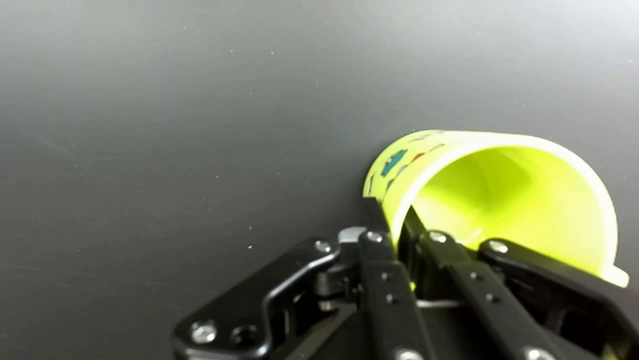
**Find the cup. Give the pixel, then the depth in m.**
(549, 200), 0.172 m

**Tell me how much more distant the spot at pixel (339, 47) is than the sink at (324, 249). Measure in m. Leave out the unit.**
No sink in view.

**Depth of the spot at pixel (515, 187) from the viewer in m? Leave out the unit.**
0.193

